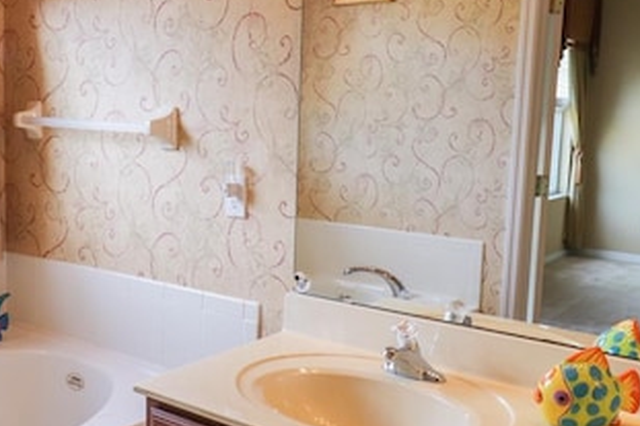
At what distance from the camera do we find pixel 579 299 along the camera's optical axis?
5.25 feet

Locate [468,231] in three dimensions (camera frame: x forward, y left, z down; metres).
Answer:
(1.71, -0.32, 0.04)

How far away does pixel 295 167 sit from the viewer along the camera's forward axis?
1960 millimetres

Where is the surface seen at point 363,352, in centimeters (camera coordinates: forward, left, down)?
(177, -9, 32)

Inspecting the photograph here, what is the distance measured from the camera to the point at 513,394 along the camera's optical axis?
1.54 m

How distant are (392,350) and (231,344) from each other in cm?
66

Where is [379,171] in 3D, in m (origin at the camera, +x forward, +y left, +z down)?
(1.82, -0.14, -0.10)

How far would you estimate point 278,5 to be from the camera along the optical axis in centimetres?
193

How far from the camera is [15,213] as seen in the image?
2.58 meters

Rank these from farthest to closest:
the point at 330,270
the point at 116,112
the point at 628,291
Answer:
the point at 116,112
the point at 330,270
the point at 628,291

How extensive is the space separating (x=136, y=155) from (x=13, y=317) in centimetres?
86

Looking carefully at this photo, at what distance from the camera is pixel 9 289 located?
262 cm

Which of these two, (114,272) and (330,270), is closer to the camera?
(330,270)

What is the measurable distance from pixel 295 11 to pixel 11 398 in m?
1.50

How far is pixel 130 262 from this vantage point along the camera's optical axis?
2311mm

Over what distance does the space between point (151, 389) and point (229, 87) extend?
0.91 metres

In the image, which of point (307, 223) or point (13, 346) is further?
point (13, 346)

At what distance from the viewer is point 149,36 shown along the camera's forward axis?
218 centimetres

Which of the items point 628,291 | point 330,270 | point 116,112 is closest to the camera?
point 628,291

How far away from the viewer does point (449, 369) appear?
5.47ft

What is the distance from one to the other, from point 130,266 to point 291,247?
0.61 m

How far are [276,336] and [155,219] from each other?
62 cm
